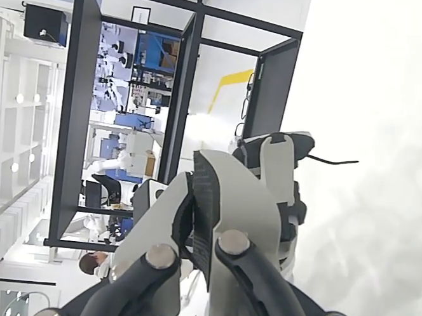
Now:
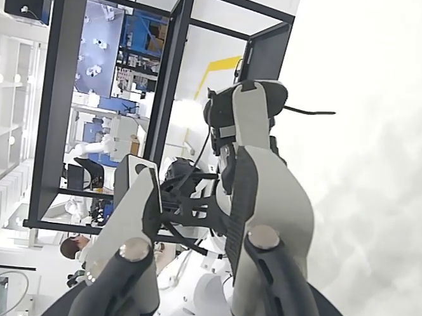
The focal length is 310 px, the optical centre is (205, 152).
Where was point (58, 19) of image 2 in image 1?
[75, 45]
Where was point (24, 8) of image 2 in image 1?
[42, 32]
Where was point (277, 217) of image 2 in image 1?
moved
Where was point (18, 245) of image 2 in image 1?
[39, 260]
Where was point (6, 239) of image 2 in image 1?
[27, 254]
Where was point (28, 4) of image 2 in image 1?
[47, 27]
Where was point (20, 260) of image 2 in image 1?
[41, 275]
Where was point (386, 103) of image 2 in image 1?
[394, 123]
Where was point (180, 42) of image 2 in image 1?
[192, 60]
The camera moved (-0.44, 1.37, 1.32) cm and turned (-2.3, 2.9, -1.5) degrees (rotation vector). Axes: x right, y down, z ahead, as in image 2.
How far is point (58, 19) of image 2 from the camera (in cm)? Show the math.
In image 1: (75, 45)
Lens distortion: small
With the camera's turn undone = (75, 45) rotated by (2.3, -2.9, 1.5) degrees = (57, 24)
Disparity in y = 24 − 19 = 5 px, too small to triangulate
Depth by eye ≈ 81.0 cm
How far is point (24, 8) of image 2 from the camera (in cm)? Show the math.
In image 1: (42, 32)
Lens distortion: too large to triangulate
Depth by eye ≈ 398.8 cm
